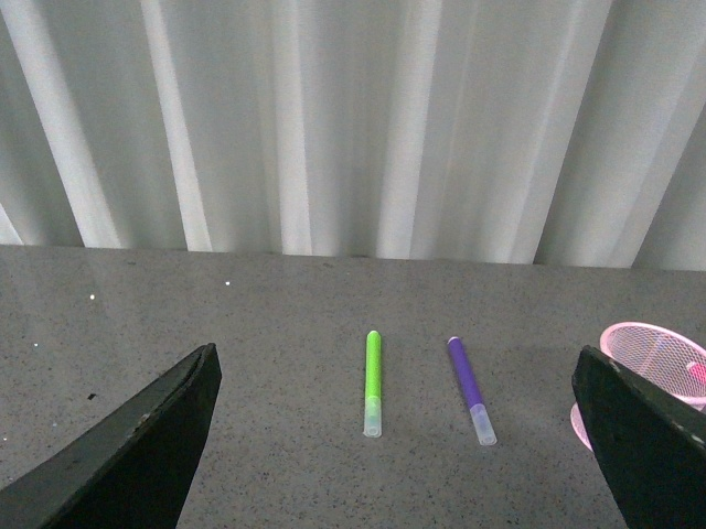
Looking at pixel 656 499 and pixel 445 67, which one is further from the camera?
pixel 445 67

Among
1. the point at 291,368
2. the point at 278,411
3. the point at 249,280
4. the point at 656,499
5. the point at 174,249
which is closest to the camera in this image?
the point at 656,499

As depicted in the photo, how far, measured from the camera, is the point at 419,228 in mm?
648

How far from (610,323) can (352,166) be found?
0.402m

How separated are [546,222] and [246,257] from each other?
46.2cm

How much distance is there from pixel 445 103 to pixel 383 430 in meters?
0.400

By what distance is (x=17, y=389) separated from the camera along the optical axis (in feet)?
1.406

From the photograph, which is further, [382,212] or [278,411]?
[382,212]

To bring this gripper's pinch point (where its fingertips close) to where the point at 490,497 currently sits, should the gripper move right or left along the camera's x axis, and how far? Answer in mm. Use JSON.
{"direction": "right", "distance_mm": 102}

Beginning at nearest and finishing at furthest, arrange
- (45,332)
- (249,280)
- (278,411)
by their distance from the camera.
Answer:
(278,411) → (45,332) → (249,280)

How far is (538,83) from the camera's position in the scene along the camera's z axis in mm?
538

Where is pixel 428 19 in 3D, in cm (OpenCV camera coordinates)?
(8.5, -28.0, 48.6)

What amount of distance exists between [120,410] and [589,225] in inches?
27.88

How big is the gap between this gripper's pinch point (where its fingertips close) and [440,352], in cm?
41.6

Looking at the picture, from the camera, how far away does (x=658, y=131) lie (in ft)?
1.813

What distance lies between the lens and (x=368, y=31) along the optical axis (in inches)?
21.21

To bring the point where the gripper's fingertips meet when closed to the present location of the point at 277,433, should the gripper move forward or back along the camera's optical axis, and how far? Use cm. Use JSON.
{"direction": "forward", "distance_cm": 29.4}

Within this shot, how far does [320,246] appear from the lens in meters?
0.669

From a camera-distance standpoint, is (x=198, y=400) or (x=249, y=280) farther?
(x=249, y=280)

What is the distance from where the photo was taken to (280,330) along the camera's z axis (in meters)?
0.522

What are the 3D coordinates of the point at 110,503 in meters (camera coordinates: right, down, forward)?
(-0.035, 0.033, 0.063)

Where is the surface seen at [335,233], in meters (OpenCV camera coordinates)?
(-0.025, -0.057, 0.668)

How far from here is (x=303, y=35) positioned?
0.493 metres

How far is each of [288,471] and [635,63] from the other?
0.607m

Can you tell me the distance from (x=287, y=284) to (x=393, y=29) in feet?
1.140

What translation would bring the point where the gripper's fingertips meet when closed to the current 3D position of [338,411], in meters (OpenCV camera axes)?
(-0.023, 0.113, 0.319)

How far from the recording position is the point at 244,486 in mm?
351
